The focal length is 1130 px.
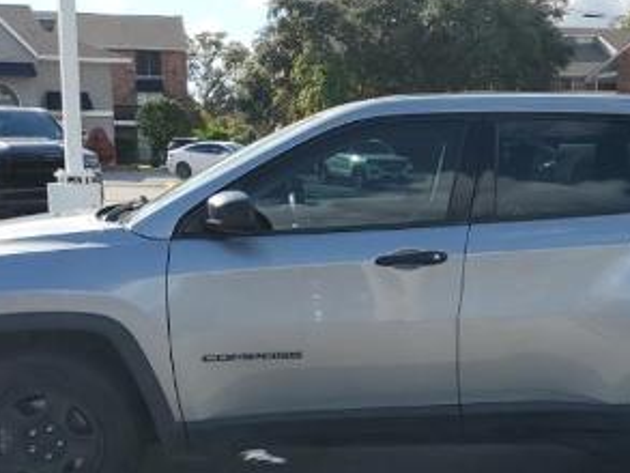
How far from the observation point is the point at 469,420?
15.4 feet

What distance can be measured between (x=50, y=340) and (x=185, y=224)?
0.77 metres

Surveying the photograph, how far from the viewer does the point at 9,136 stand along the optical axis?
16.9m

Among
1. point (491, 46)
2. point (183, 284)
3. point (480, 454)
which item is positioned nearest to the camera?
point (183, 284)

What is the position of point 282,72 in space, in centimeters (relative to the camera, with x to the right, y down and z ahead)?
(-134, -711, 5032)

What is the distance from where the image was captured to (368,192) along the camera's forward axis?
4750 mm

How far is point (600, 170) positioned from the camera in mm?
4758

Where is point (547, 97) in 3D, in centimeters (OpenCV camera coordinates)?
(101, -60, 490)

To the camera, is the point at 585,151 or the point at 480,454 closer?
the point at 585,151

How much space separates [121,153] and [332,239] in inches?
2274

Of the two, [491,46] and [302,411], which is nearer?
[302,411]

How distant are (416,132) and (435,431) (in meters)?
1.27

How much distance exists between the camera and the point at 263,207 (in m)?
4.76

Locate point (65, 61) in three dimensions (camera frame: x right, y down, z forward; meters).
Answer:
(-2.42, -1.70, 11.56)

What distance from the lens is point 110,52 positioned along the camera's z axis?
64912 millimetres

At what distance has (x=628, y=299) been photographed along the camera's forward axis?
15.0ft

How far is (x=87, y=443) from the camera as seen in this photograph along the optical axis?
4.84m

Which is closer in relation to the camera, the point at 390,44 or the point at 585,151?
the point at 585,151

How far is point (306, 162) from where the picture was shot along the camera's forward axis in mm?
4773

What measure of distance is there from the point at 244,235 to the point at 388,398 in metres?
0.90

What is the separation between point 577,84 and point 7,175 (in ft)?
153

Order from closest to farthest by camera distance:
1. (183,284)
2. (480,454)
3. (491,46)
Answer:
(183,284) → (480,454) → (491,46)

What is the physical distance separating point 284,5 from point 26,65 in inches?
629
